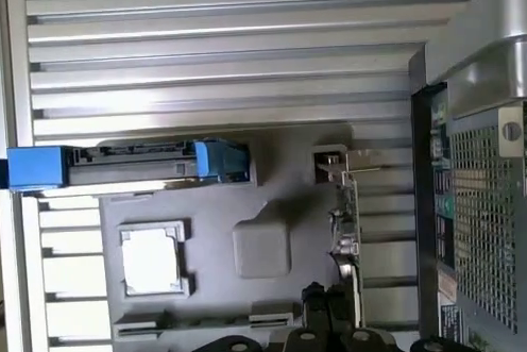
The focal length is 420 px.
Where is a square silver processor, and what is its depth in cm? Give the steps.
Location: (151, 263)
Edge pixels: (151, 222), (157, 293)
Size in pixels = √((157 − 151)² + (293 − 222)²) = 71 px
Real size ≈ 5.8 cm
Depth = focal length × real size ÷ size in pixels = 420 × 5.8 ÷ 71 = 34.3 cm
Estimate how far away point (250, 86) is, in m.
0.356
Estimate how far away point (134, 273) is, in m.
0.339
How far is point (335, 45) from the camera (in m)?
0.353
